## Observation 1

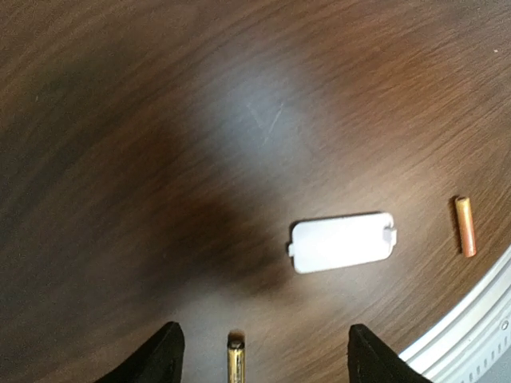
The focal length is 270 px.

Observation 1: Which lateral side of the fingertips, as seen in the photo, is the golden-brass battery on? right
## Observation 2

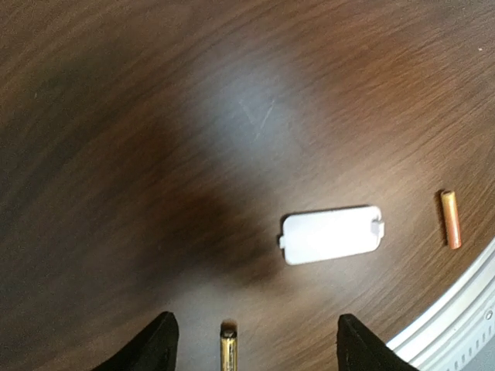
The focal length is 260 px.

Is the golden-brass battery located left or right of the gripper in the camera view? right
